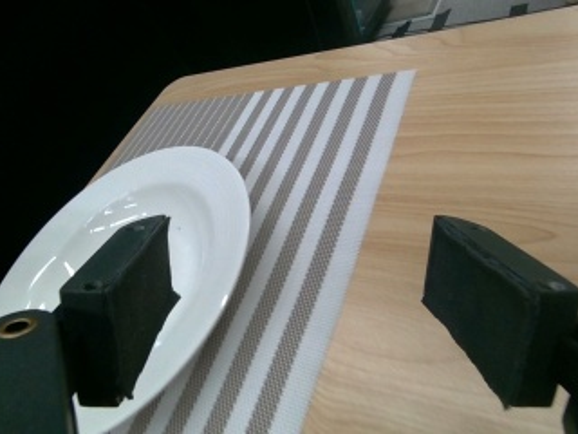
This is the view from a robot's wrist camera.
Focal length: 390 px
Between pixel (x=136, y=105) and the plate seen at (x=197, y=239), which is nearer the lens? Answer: the plate seen at (x=197, y=239)
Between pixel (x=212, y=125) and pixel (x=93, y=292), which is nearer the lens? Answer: pixel (x=93, y=292)
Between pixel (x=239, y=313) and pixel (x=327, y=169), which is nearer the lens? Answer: pixel (x=239, y=313)
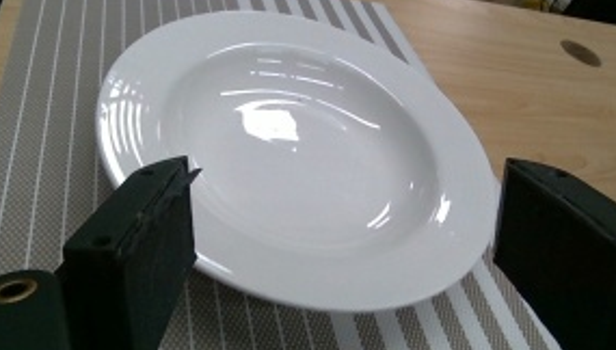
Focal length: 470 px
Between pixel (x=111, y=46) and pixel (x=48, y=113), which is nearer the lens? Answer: pixel (x=48, y=113)
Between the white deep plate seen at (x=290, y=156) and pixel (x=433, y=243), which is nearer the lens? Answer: pixel (x=433, y=243)
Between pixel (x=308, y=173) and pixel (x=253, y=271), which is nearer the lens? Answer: pixel (x=253, y=271)
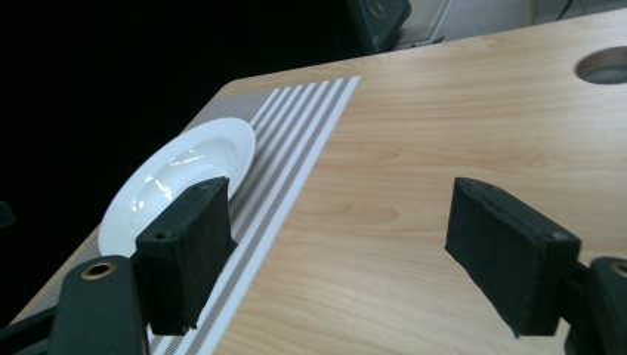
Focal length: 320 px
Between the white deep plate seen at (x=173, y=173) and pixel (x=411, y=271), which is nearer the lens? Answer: pixel (x=411, y=271)
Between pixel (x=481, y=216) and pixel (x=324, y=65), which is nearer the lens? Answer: pixel (x=481, y=216)
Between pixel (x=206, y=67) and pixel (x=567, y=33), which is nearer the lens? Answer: pixel (x=567, y=33)
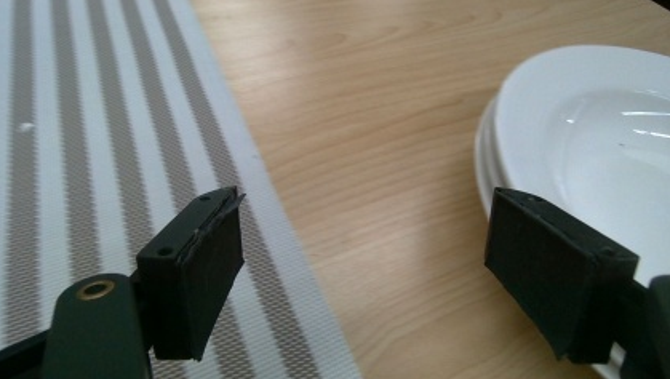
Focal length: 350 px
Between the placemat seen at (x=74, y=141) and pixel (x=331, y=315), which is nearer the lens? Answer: pixel (x=331, y=315)
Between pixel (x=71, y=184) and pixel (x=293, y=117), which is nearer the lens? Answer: pixel (x=71, y=184)
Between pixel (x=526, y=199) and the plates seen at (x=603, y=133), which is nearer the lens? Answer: pixel (x=526, y=199)
